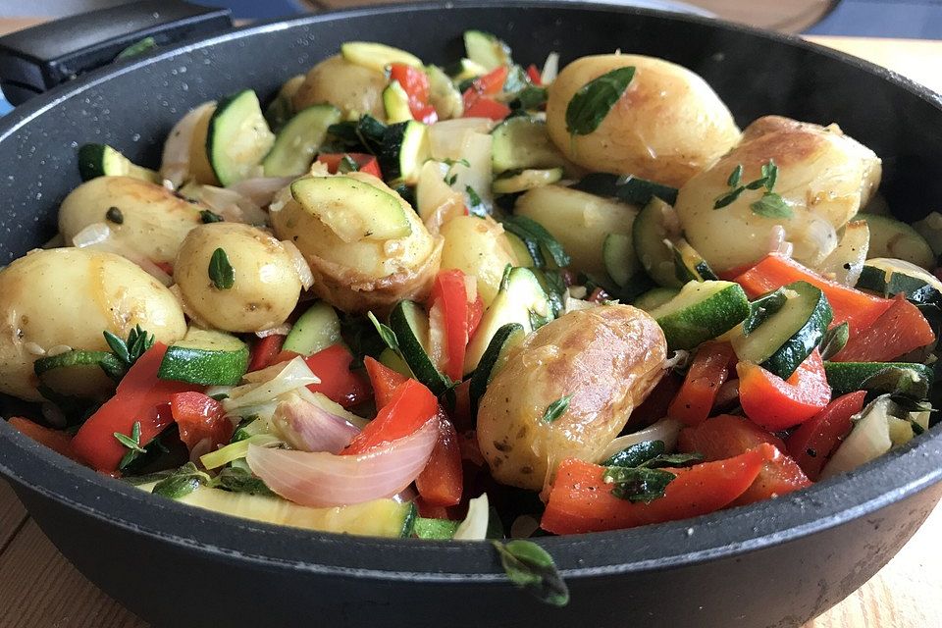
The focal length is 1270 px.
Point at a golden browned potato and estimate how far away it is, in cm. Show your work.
Position in the image: (800, 183)
Endpoints: (684, 232), (874, 155)
Size in the image = sqrt((874 - 684)^2 + (232 - 155)^2) = 205 px
True size: about 6.7 cm
Depth = focal length * true size / size in the image = 1270 * 6.7 / 205 = 41.5 cm
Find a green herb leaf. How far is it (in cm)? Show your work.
Position in the image: (597, 100)
Endpoints: (567, 130), (630, 66)
Size in the image = sqrt((630 - 567)^2 + (130 - 66)^2) = 90 px
True size: about 3.1 cm
Depth = focal length * true size / size in the image = 1270 * 3.1 / 90 = 43.7 cm
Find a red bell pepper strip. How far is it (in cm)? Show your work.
Position in the image: (677, 499)
Endpoints: (544, 513), (779, 454)
Size in the image = sqrt((779 - 544)^2 + (513 - 454)^2) = 242 px
True size: about 6.1 cm
Depth = focal length * true size / size in the image = 1270 * 6.1 / 242 = 32.0 cm
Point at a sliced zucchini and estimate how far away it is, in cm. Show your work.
Position in the image: (306, 515)
Endpoints: (175, 499), (412, 523)
Size in the image = sqrt((412 - 175)^2 + (523 - 499)^2) = 238 px
True size: about 6.0 cm
Depth = focal length * true size / size in the image = 1270 * 6.0 / 238 = 32.0 cm
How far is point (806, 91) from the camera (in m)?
0.525
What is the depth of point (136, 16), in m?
0.527
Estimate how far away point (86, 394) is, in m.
0.383
